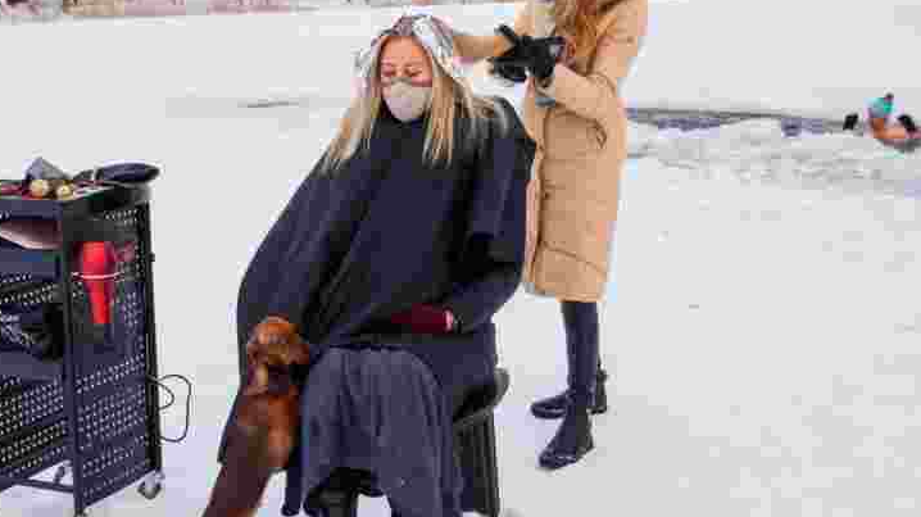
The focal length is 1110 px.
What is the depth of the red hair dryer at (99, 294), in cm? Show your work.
Edge pixels: (96, 241), (96, 335)
True size ~ 23.8 cm
Apparent size = 335 - 241 = 94 px
Distance from the camera = focal length * true size / apparent size = 1110 * 23.8 / 94 = 281.0 cm
